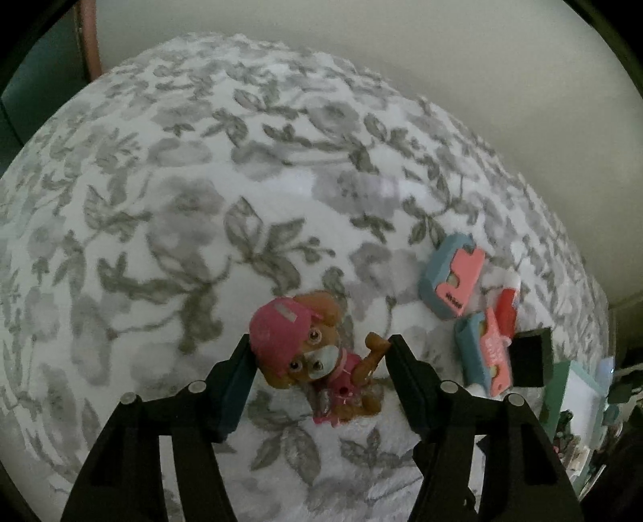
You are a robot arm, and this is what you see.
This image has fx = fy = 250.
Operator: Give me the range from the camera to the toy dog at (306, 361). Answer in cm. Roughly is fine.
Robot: 9
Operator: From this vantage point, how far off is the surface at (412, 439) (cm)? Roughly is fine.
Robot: 13
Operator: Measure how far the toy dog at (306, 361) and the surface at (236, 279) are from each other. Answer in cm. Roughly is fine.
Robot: 8
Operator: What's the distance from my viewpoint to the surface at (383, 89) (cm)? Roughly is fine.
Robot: 27
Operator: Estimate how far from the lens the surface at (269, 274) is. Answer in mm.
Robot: 153
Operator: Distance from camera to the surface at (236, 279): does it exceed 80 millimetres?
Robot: Yes
